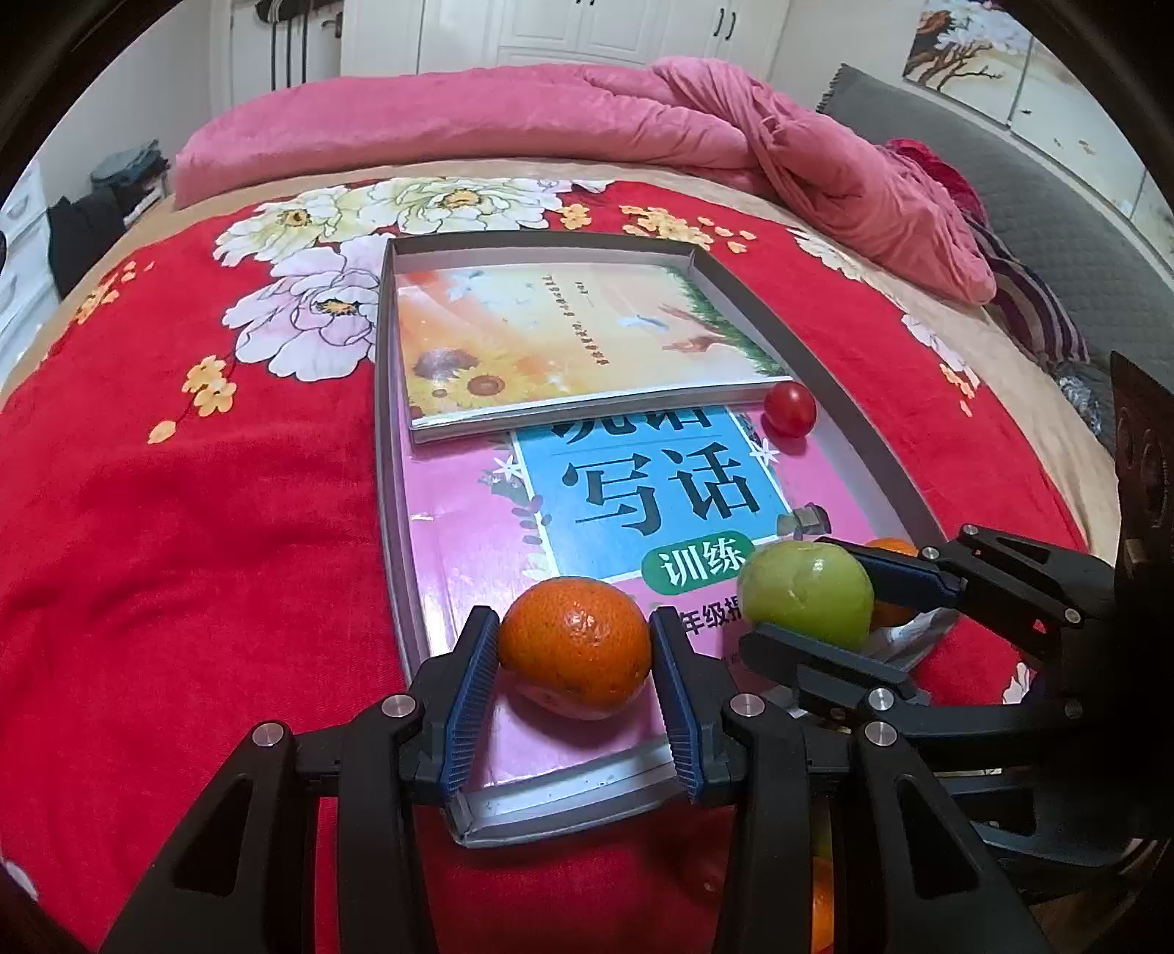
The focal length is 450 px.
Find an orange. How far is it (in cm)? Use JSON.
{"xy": [577, 641], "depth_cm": 10.4}
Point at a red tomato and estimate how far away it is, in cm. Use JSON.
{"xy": [789, 405], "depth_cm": 20.9}
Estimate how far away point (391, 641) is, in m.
0.133
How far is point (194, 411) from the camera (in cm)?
15.5
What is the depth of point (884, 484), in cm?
19.4
